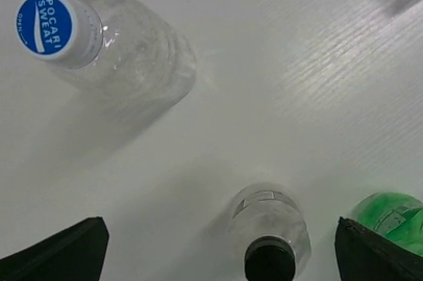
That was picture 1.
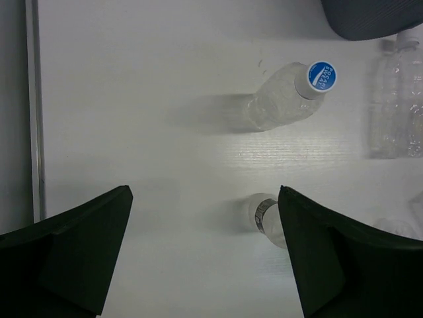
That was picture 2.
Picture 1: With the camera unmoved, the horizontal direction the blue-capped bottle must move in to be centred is right.
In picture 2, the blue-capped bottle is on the right.
